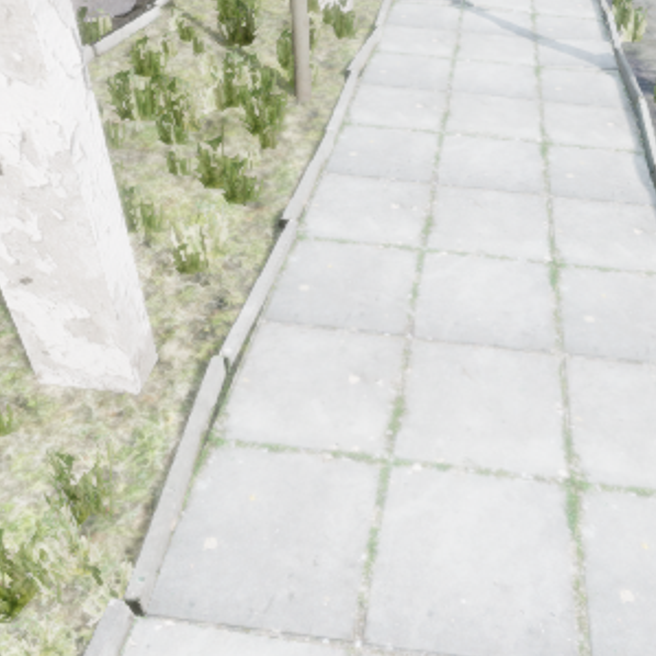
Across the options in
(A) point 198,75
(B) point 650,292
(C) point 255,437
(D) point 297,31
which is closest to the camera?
(C) point 255,437

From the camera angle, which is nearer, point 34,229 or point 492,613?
point 492,613

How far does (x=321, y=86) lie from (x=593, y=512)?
18.3 feet

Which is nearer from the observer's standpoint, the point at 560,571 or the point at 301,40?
the point at 560,571

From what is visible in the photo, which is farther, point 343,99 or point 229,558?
point 343,99

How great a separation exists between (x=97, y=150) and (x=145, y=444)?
5.19 feet

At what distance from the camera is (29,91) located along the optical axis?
309cm

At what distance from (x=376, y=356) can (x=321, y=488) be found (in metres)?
1.02

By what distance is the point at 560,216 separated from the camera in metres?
5.62

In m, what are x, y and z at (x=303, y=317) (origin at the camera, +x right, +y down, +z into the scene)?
(-0.13, -0.09, 4.77)

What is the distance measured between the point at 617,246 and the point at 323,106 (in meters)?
3.44

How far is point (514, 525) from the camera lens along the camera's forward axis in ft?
11.6

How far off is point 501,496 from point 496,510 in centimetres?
9

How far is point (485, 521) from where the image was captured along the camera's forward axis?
3.56 meters

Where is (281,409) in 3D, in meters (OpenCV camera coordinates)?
(-0.24, 0.46, 4.18)

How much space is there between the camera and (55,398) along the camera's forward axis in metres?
4.31

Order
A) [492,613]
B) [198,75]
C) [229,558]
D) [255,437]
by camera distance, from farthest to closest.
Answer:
[198,75] → [255,437] → [229,558] → [492,613]

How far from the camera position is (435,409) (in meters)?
4.12

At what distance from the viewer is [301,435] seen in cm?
403

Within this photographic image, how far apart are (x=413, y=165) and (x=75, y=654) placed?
4.58 m

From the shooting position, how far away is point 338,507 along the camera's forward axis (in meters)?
3.67

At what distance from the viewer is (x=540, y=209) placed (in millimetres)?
5698

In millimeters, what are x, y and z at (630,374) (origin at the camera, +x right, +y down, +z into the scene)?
(1940, 289, 4268)
